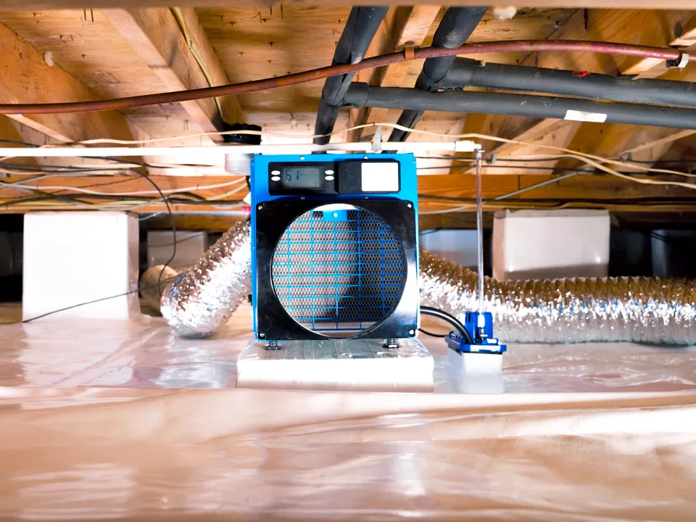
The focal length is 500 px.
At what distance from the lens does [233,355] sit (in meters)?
1.41

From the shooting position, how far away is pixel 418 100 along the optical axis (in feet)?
3.65

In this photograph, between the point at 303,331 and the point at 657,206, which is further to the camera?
the point at 657,206

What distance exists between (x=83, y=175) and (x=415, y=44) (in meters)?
1.55

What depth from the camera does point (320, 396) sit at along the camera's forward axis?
891mm

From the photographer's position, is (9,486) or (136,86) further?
(136,86)

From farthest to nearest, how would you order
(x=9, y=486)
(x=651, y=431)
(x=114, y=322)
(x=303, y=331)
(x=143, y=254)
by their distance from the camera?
(x=143, y=254) > (x=114, y=322) > (x=303, y=331) > (x=651, y=431) > (x=9, y=486)

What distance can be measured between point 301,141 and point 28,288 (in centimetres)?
134

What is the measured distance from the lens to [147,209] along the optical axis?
2.24m

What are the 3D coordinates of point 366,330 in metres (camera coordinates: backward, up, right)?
(-1.04, -0.14, 0.04)

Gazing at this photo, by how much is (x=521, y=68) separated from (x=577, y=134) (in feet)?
4.10

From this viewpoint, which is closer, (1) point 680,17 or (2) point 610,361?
(1) point 680,17

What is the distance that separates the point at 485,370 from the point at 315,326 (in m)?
0.44

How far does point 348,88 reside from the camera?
108 centimetres

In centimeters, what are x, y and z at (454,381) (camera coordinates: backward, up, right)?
(-111, -27, 24)

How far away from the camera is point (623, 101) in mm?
1189

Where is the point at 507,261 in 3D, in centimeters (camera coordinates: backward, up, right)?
(-207, 0, 66)

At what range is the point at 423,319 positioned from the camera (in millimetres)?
2188

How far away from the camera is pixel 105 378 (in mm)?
1148

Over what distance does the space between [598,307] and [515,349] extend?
0.31 m

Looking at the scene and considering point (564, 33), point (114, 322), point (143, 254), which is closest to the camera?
point (564, 33)

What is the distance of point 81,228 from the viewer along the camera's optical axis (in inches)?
82.6

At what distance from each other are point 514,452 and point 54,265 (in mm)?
2034
